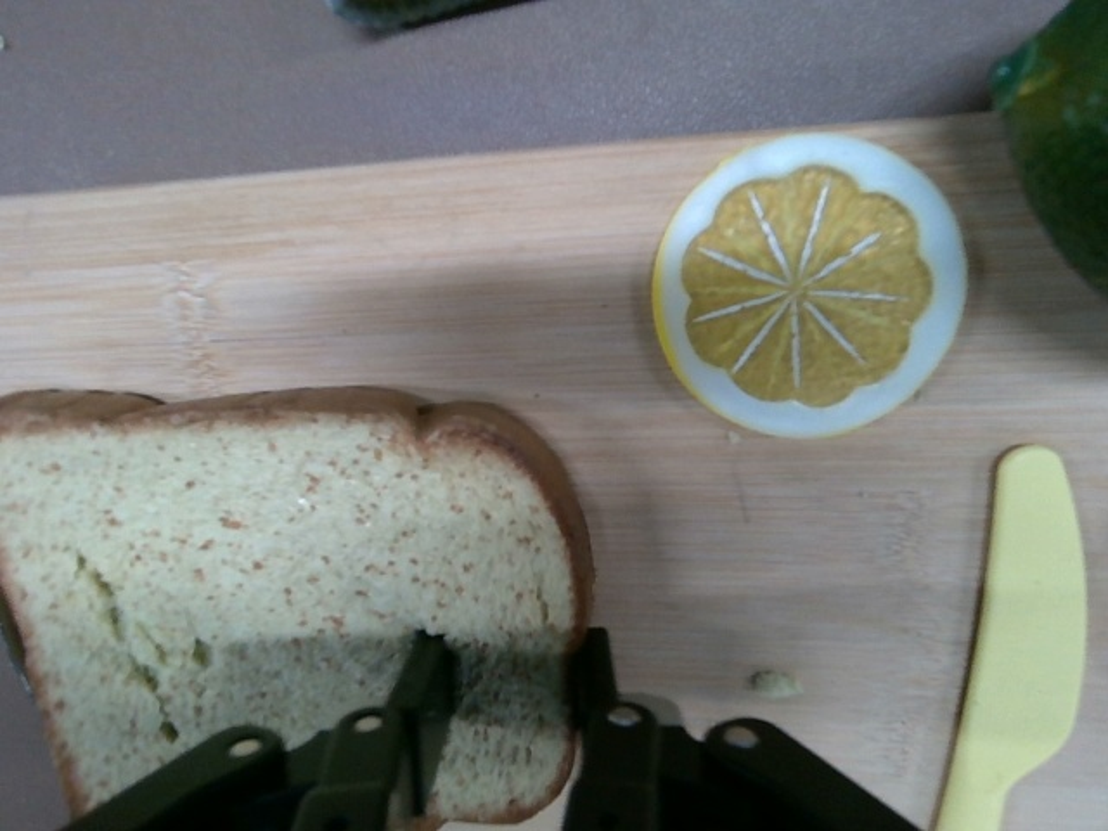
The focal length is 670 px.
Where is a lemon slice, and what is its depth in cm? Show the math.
Pixel: (809, 267)
Endpoints: (653, 285), (965, 285)
Apparent size = 965 - 653 = 312 px
True size ≈ 5.8 cm
Depth = focal length × true size / apparent size = 670 × 5.8 / 312 = 12.5 cm
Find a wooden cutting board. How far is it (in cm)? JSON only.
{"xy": [478, 276], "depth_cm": 14.2}
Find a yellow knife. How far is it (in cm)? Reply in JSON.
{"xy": [1029, 648], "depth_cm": 14.4}
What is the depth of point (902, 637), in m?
0.149
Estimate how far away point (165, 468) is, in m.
0.146
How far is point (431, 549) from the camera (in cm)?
14.2
